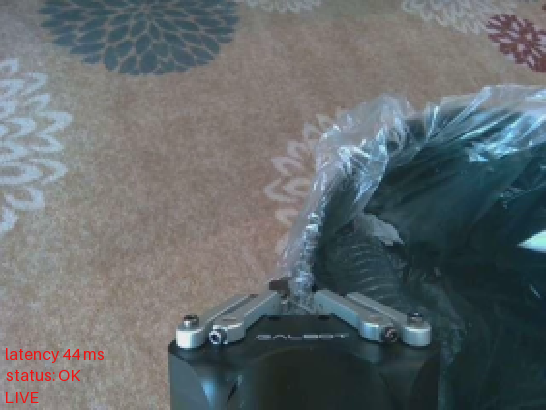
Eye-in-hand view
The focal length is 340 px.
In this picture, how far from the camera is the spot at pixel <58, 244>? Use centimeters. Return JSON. {"answer_cm": 45}
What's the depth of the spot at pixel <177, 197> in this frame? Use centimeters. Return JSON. {"answer_cm": 51}
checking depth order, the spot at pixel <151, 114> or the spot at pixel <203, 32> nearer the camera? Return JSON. {"answer": "spot at pixel <151, 114>"}
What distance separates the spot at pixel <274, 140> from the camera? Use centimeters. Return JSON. {"answer_cm": 59}
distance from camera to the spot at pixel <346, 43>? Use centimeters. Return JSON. {"answer_cm": 74}
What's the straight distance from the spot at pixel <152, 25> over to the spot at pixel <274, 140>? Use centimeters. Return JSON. {"answer_cm": 35}
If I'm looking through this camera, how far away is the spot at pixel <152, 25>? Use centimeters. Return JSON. {"answer_cm": 66}
